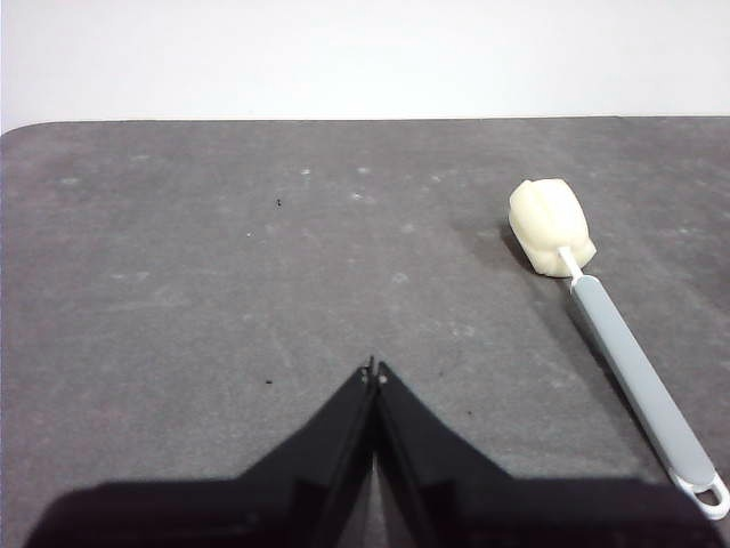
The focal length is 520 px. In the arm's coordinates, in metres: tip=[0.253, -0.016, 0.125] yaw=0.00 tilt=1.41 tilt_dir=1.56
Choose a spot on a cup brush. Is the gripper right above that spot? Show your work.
Cup brush: pixel (610, 336)
Going straight down, the gripper lands: below the image
Offset right in the image ≈ 0.146 m
Offset up in the image ≈ 0.149 m
Image right, in the arm's axes = (cos(yaw), sin(yaw)) = (cos(0.00), sin(0.00)) = (1.000, 0.000)
Image up, in the arm's axes = (-sin(yaw), cos(yaw)) = (0.000, 1.000)
Move = offset right · image right + offset up · image up = 0.146 · (1.000, 0.000) + 0.149 · (0.000, 1.000) = (0.146, 0.149) m
Target = tip + move = (0.253, -0.016) + (0.146, 0.149) = (0.399, 0.133) m
Length of the move = √(0.146² + 0.149²) = 0.209 m
Lined up (within 0.02 m)? 0.209 ≥ 0.02, so no
